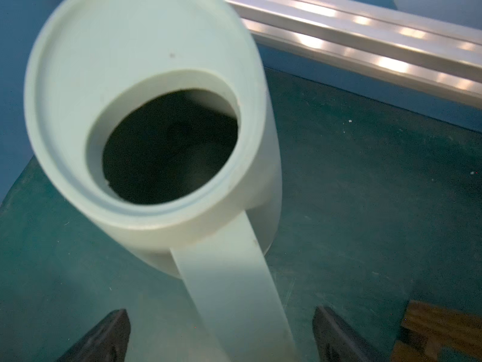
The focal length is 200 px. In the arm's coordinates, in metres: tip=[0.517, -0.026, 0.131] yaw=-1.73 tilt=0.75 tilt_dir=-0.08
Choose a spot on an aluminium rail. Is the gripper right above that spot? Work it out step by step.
Aluminium rail: at (374, 47)
Going straight down, the gripper lands at: (230, 276)
Gap right in the picture ≈ 0.134 m
Gap up in the picture ≈ 0.184 m
Picture right, in the arm's axes = (cos(yaw), sin(yaw)) = (cos(-1.73), sin(-1.73)) = (-0.159, -0.987)
Picture up, in the arm's axes = (-sin(yaw), cos(yaw)) = (0.987, -0.159)
Move = gap right × picture right + gap up × picture up = 0.134 × (-0.159, -0.987) + 0.184 × (0.987, -0.159) = (0.160, -0.162) m
New position = tip + move = (0.517, -0.026) + (0.160, -0.162) = (0.677, -0.188) m
Distance to move = √(0.160² + (-0.162)²) = 0.228 m
Lined up (within 0.02 m)? 0.228 ≥ 0.02, so no
